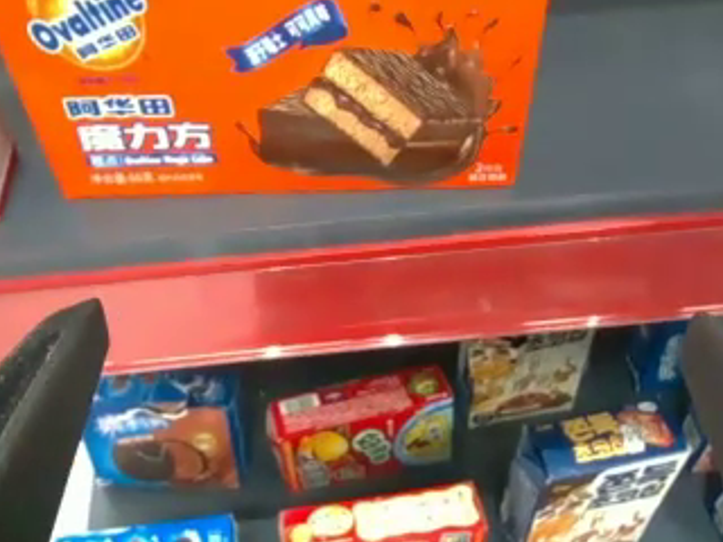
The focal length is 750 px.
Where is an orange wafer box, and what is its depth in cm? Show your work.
Location: (267, 73)
Edges: (14, 79), (534, 79)
Size in the image = 534 - 14 = 520 px
Real size ≈ 16.8 cm
Distance = focal length * real size / size in the image = 750 * 16.8 / 520 = 24.2 cm
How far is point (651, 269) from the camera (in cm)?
27.1
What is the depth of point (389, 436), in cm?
60.6
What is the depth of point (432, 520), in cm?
53.6
